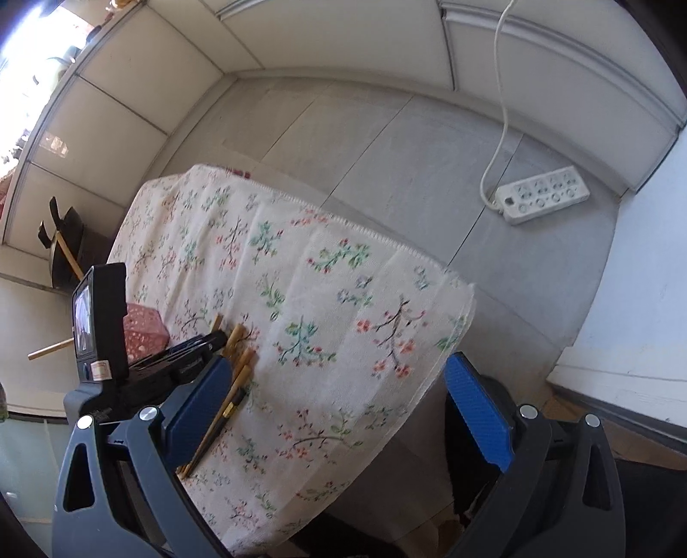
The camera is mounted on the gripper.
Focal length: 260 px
[request] Distance of the spot at pixel [543, 189] from the lens?
[1] 0.165 meters
[2] 1.605 meters
[3] 0.752 meters
[4] 0.353 meters
[reply] [4] 0.353 meters
[request] How far back from the lens is the spot at pixel [201, 156]?
[1] 0.864 meters
[2] 1.886 meters
[3] 0.396 meters
[reply] [1] 0.864 meters
[request] Seen from the camera, which is farther off, the spot at pixel [350, 450] or the spot at pixel [302, 57]?
[1] the spot at pixel [302, 57]
[2] the spot at pixel [350, 450]
[reply] [1] the spot at pixel [302, 57]
